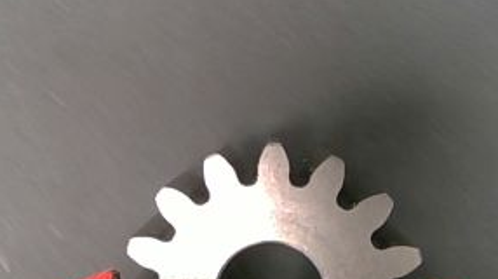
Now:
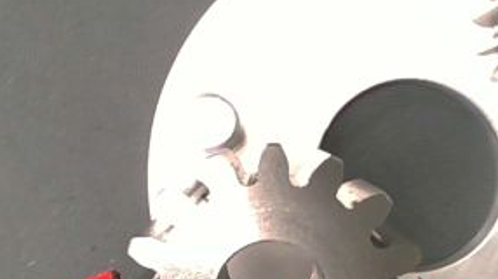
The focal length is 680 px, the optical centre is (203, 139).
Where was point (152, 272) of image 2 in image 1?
on the gripper
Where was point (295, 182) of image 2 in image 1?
moved
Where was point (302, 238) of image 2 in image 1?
moved
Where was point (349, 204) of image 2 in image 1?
moved
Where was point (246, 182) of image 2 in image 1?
moved
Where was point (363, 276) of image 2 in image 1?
moved
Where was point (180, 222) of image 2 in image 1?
moved
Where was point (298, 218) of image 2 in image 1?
moved
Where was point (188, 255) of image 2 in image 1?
moved
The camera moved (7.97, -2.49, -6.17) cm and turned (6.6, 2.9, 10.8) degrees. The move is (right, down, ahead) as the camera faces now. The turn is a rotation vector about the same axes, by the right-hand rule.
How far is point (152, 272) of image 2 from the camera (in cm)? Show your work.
Match in image 1: it moves with the camera, so can't triangulate
Depth by eye ≈ 9.7 cm
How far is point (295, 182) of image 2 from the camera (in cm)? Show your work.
Match in image 1: it moved, so can't triangulate
Depth by eye ≈ 9.3 cm
